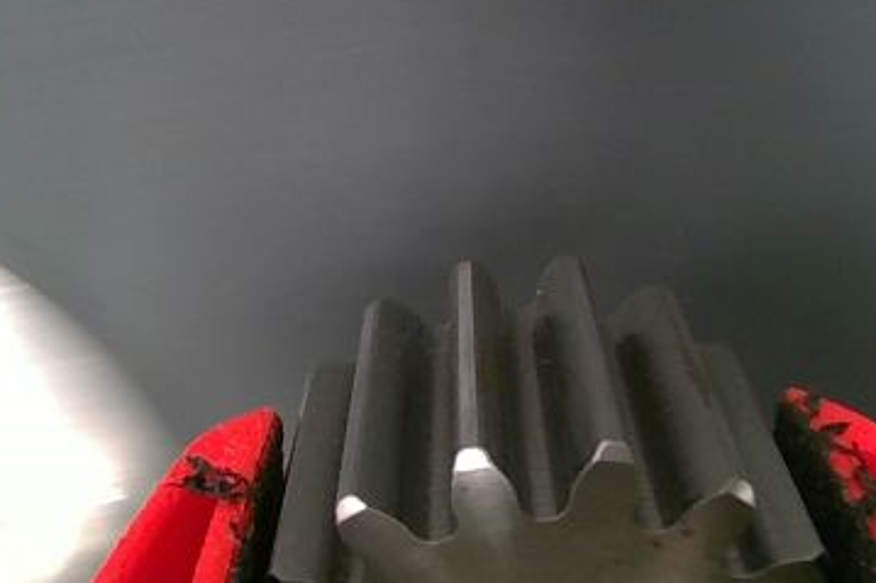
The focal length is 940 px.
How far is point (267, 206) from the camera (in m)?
0.152
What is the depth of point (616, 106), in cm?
15.1
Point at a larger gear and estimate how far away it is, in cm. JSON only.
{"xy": [545, 569], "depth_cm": 7.4}
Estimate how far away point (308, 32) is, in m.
0.145
